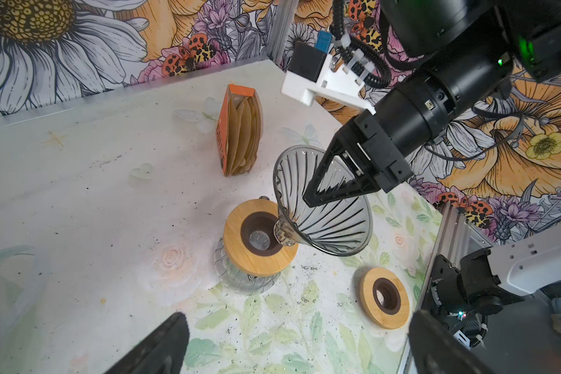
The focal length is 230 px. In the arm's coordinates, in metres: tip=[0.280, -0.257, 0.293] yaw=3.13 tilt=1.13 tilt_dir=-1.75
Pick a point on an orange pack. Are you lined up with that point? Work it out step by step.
Orange pack: pixel (240, 130)
Going straight down, the gripper lands at: (227, 363)
Error right in the picture ≈ -0.045 m, after correcting for the viewing angle (in raw pixels, the point is right of the landing spot)
Error up in the picture ≈ 0.335 m
Picture right, in the arm's axes = (cos(yaw), sin(yaw)) = (cos(3.13), sin(3.13)) = (-1.000, 0.012)
Picture up, in the arm's axes = (-sin(yaw), cos(yaw)) = (-0.012, -1.000)
Move = error right × picture right + error up × picture up = -0.045 × (-1.000, 0.012) + 0.335 × (-0.012, -1.000) = (0.041, -0.336) m
Target = tip + move = (0.280, -0.257) + (0.041, -0.336) = (0.321, -0.593) m
Distance to move = √(0.041² + (-0.336)²) = 0.338 m
Lined up (within 0.02 m)? 0.338 ≥ 0.02, so no
